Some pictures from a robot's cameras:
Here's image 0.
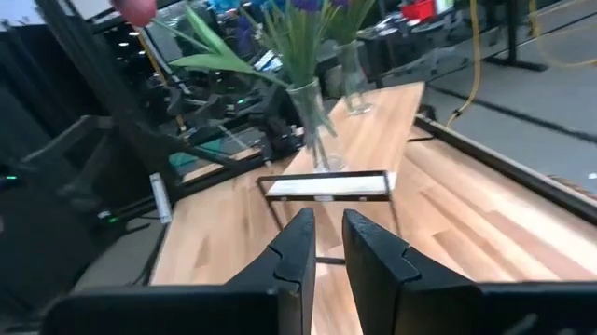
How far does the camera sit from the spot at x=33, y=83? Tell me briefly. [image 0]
The camera is 2.24 m from the spot at x=33, y=83.
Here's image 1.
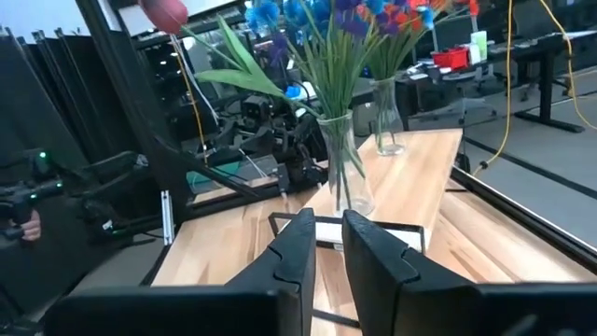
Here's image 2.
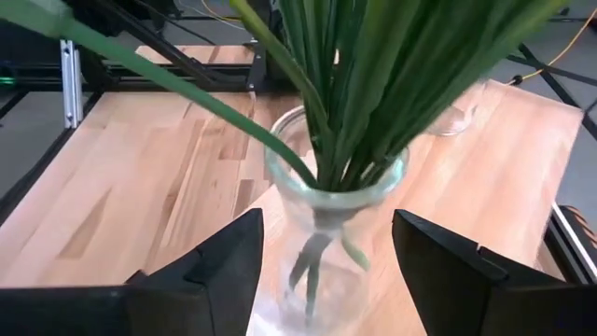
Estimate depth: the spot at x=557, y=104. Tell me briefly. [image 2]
The camera is 0.32 m from the spot at x=557, y=104.
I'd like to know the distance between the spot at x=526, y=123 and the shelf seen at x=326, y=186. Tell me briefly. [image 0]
I'd say 2.27 m.
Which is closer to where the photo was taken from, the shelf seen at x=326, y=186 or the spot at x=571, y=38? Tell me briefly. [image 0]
Going with the shelf seen at x=326, y=186.
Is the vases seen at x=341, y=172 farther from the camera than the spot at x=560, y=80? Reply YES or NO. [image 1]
NO
